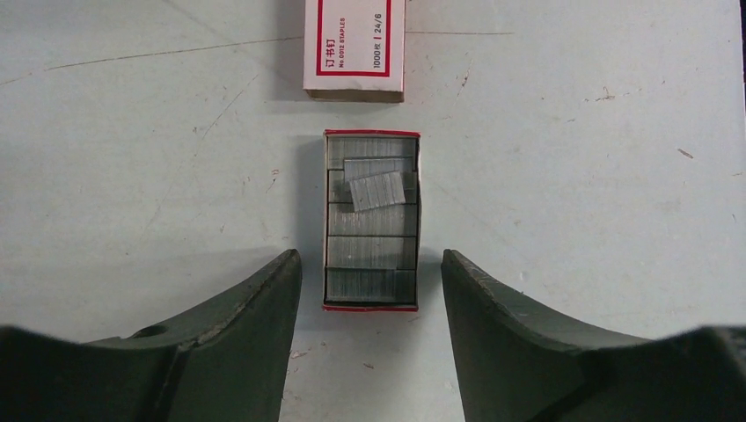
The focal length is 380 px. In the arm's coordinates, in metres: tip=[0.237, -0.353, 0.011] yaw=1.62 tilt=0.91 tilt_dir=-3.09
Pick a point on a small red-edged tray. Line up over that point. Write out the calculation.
Small red-edged tray: pixel (371, 220)
Spot straight below the gripper: (371, 257)
Error right in the image: about 0.001 m
Error up in the image: about 0.014 m
Image right, in the arm's axes = (cos(yaw), sin(yaw)) = (cos(1.62), sin(1.62)) = (-0.049, 0.999)
Image up, in the arm's axes = (-sin(yaw), cos(yaw)) = (-0.999, -0.049)
Move = error right * image right + error up * image up = 0.001 * (-0.049, 0.999) + 0.014 * (-0.999, -0.049) = (-0.014, 0.000) m
New position = tip + move = (0.237, -0.353) + (-0.014, 0.000) = (0.223, -0.353) m
Length of the move = sqrt((-0.014)^2 + 0.000^2) = 0.014 m
Lined up before the move (within 0.02 m)? 0.014 < 0.02, so yes
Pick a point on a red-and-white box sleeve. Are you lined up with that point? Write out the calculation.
Red-and-white box sleeve: pixel (354, 48)
Spot straight below the gripper: (371, 257)
Error right in the image: about -0.005 m
Error up in the image: about 0.077 m
Image right, in the arm's axes = (cos(yaw), sin(yaw)) = (cos(1.62), sin(1.62)) = (-0.049, 0.999)
Image up, in the arm's axes = (-sin(yaw), cos(yaw)) = (-0.999, -0.049)
Move = error right * image right + error up * image up = -0.005 * (-0.049, 0.999) + 0.077 * (-0.999, -0.049) = (-0.077, -0.009) m
New position = tip + move = (0.237, -0.353) + (-0.077, -0.009) = (0.160, -0.362) m
Length of the move = sqrt((-0.077)^2 + (-0.009)^2) = 0.078 m
Lined up (within 0.02 m)? 0.078 >= 0.02, so no
